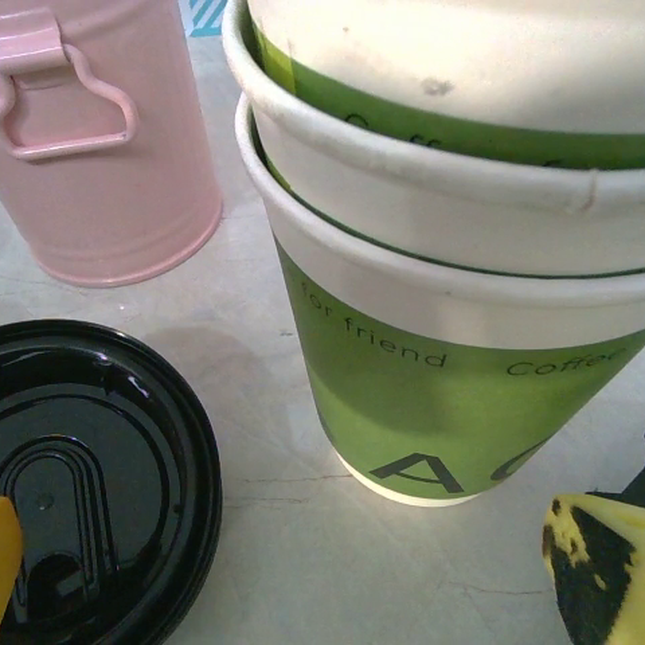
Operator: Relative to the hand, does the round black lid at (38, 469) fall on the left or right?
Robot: Left.
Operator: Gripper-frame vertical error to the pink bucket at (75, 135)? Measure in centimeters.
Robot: Up by 5.3 centimeters.
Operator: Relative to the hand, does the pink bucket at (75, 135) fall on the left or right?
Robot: Left.
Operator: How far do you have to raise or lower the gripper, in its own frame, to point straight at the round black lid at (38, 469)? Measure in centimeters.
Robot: Down by 2.6 centimeters.
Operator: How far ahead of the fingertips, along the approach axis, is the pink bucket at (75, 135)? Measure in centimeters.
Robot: 11.0 centimeters.
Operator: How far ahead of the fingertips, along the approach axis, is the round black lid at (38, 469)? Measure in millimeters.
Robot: 42 millimeters.
